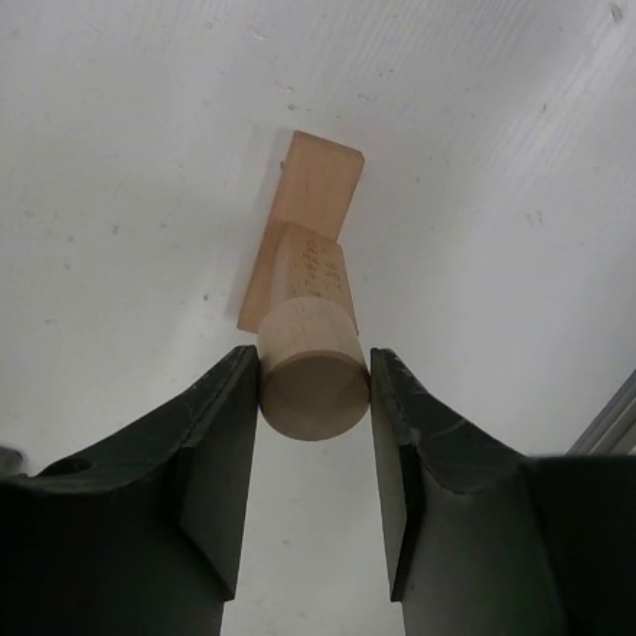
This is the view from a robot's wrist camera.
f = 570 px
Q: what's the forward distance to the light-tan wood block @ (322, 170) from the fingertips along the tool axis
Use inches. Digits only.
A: 3.9
